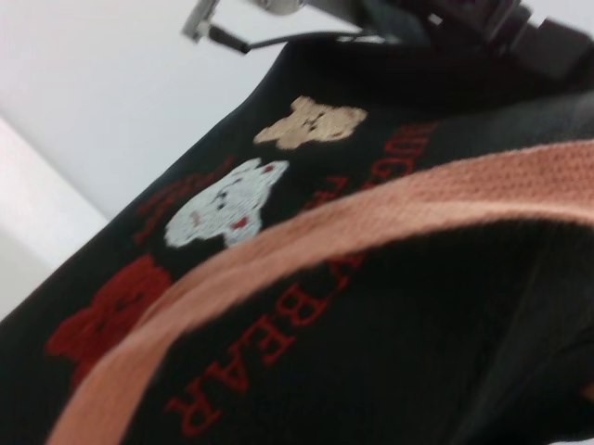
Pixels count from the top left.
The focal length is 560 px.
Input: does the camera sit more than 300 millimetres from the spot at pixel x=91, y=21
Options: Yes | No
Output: Yes
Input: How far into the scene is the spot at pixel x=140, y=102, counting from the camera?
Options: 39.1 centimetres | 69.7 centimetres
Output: 69.7 centimetres
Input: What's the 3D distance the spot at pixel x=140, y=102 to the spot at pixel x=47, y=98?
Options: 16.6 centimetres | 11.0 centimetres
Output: 11.0 centimetres
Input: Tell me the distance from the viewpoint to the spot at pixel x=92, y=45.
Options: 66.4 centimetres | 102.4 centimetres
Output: 66.4 centimetres
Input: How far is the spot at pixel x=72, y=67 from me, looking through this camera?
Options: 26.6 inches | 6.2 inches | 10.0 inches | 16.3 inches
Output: 26.6 inches
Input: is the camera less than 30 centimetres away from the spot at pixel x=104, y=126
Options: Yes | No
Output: No
